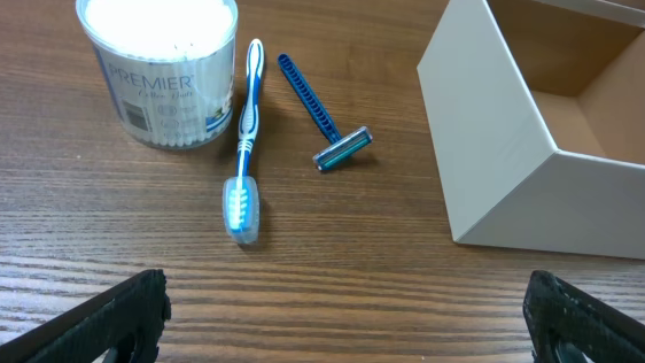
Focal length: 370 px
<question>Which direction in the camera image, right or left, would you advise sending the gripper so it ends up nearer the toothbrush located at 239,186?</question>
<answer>left</answer>
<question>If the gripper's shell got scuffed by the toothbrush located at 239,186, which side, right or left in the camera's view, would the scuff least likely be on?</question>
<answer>right</answer>
